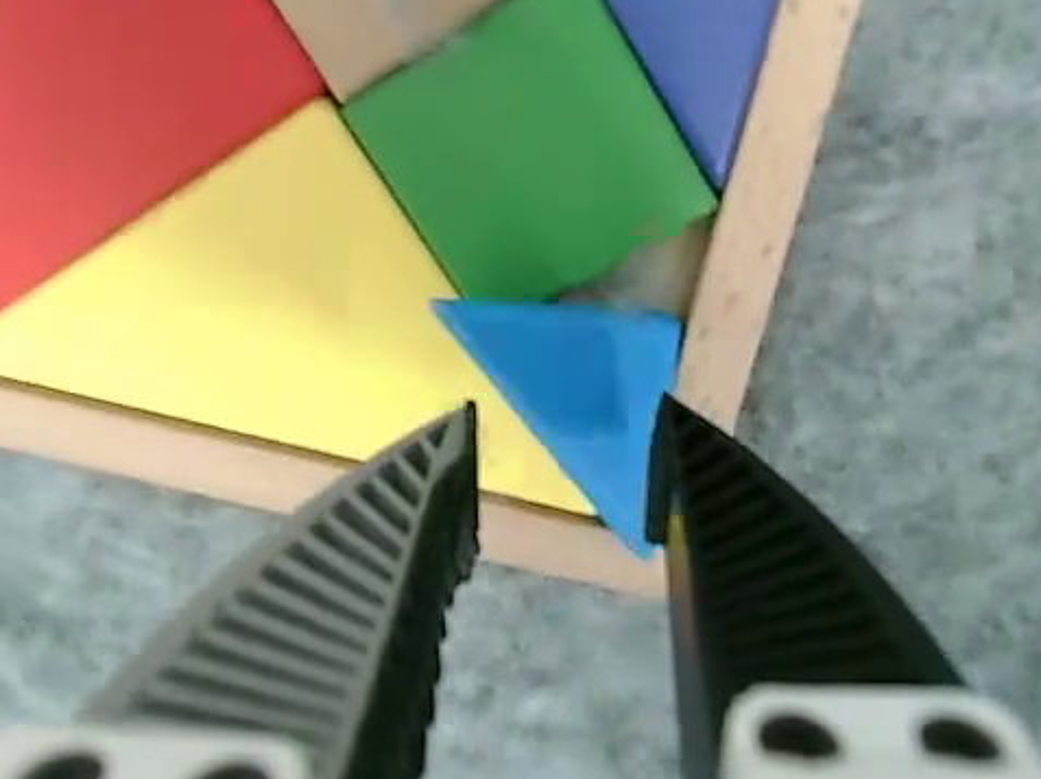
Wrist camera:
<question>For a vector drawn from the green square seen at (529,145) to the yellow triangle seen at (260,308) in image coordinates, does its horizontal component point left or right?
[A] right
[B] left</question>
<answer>[B]</answer>
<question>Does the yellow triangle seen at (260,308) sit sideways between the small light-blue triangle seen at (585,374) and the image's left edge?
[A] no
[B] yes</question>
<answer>[B]</answer>
